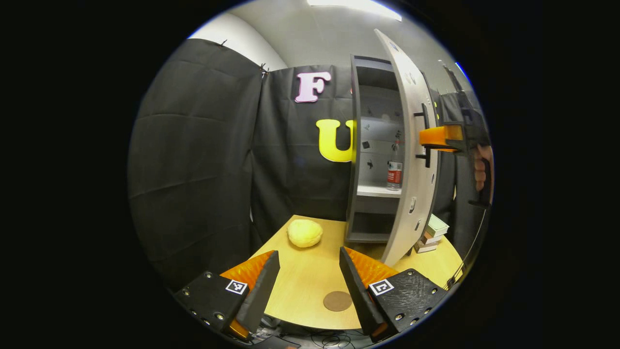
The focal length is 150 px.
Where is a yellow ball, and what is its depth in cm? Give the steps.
Pixel: (304, 229)
Opposite edges: (287, 233), (322, 233)
Span in pixels = 322 − 287 = 35 px
Real span ≈ 16.5 cm
Distance = focal length × real span ÷ span in pixels = 150 × 16.5 ÷ 35 = 70.7 cm
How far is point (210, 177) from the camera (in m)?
0.92
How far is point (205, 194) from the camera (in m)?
0.88
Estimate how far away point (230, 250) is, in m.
1.05
